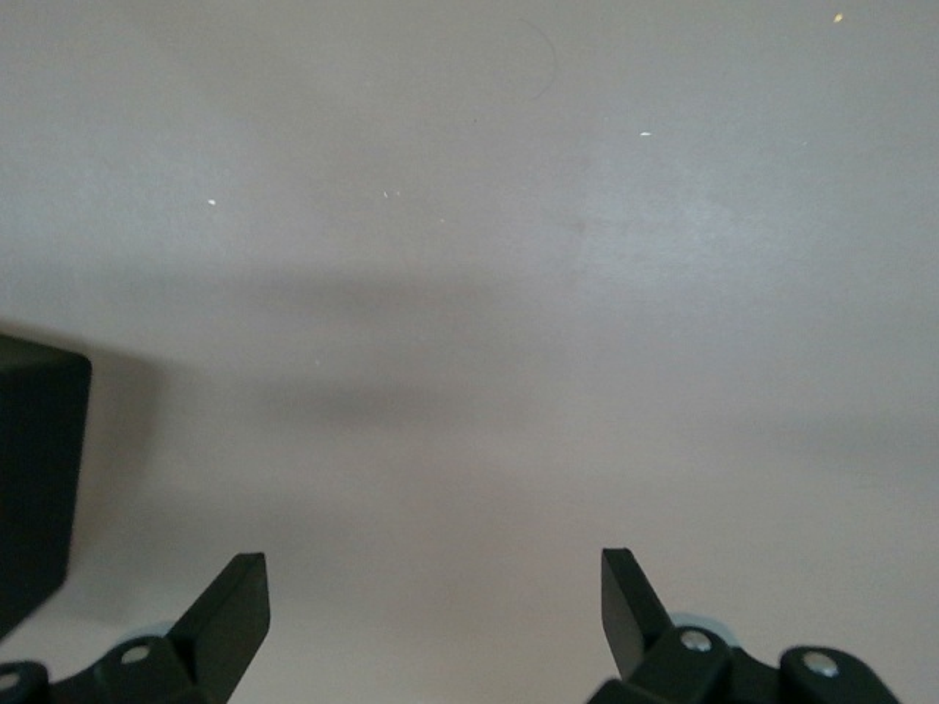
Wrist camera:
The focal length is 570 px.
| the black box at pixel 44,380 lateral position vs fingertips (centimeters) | left by 30.5 |
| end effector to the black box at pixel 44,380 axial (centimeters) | 25.9 |
